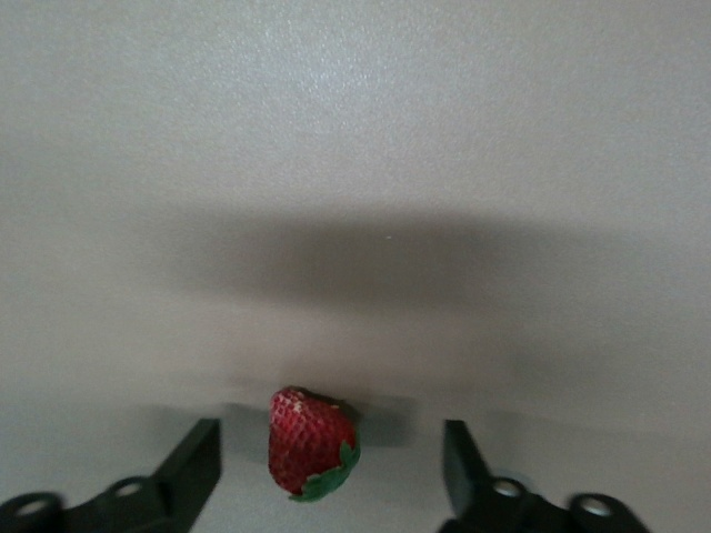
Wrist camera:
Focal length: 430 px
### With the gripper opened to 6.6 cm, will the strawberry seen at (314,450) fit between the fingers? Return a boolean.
True

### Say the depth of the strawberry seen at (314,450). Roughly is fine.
14 cm

